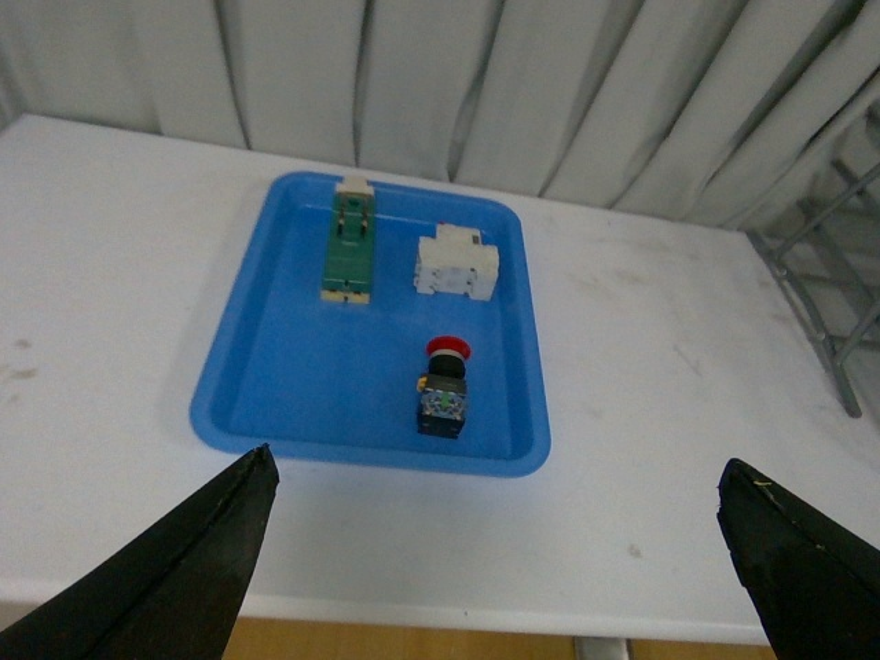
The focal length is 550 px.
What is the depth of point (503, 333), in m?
0.501
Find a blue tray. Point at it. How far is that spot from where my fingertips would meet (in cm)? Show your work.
Where the fingertips would meet: at (487, 453), depth ~ 10.2 cm
Blue tray: at (277, 399), depth ~ 42.2 cm
Forward = object depth - fingertip depth = 42.2 - 10.2 = 32.0 cm
Right of the fingertips ~ -13.4 cm
Down from the fingertips ~ 2.6 cm
Distance = sqrt(forward**2 + right**2 + down**2) = sqrt(32.0**2 + (-13.4)**2 + 2.6**2) = 34.8 cm
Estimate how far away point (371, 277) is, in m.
0.485
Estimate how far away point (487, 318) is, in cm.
51.5
